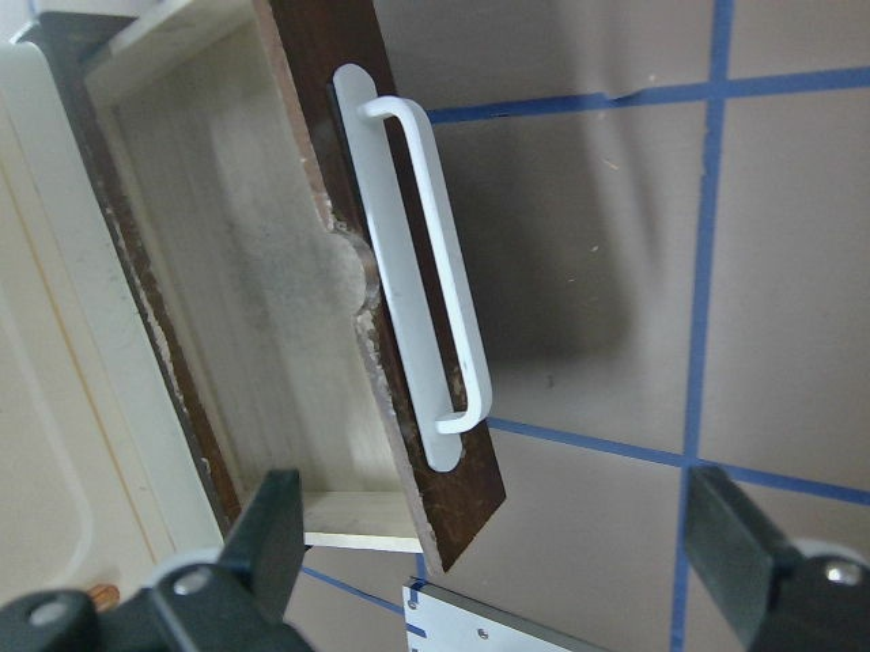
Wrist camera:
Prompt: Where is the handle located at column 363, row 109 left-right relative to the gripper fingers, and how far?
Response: Probably 5.2 centimetres left.

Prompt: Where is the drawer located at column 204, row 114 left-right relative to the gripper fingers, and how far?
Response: Probably 16.0 centimetres left.

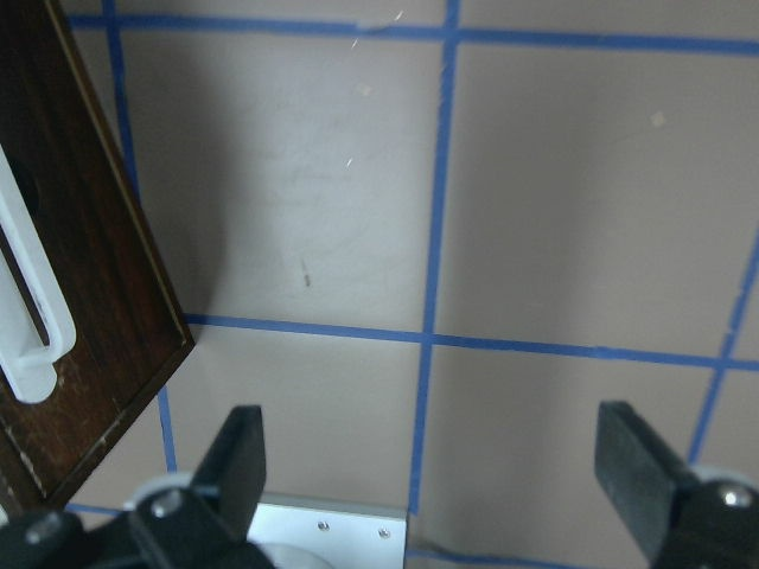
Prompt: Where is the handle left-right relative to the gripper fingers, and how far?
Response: Probably 20.6 centimetres left.

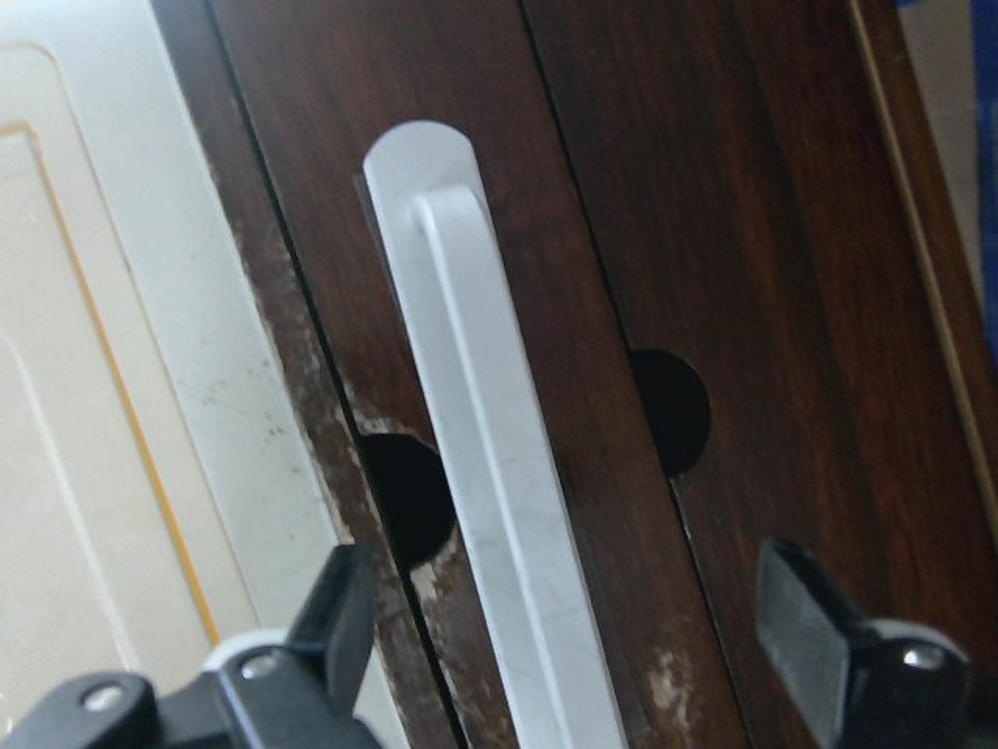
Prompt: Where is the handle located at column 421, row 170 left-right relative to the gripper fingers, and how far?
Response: Probably 3.6 centimetres left.

